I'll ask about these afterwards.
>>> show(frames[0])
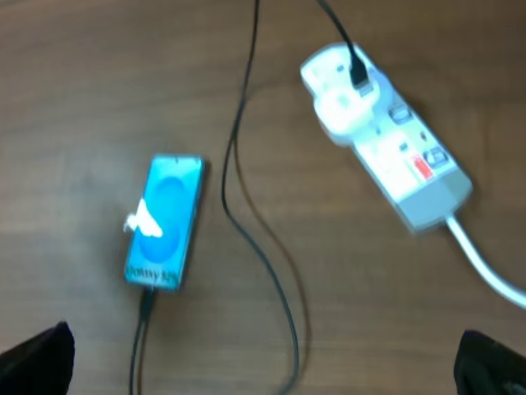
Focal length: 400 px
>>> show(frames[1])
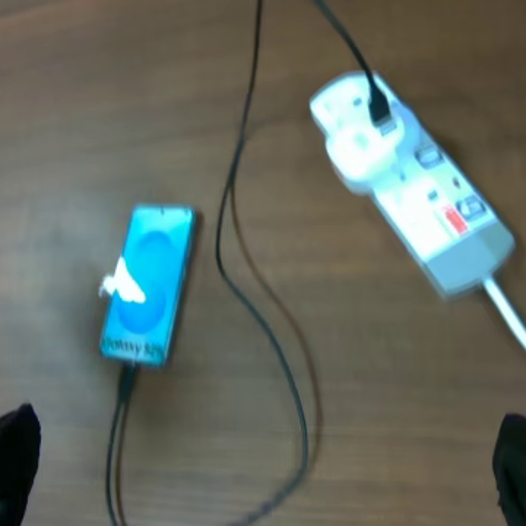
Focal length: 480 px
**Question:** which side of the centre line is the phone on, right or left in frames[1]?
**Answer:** Left

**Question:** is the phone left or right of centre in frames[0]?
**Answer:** Left

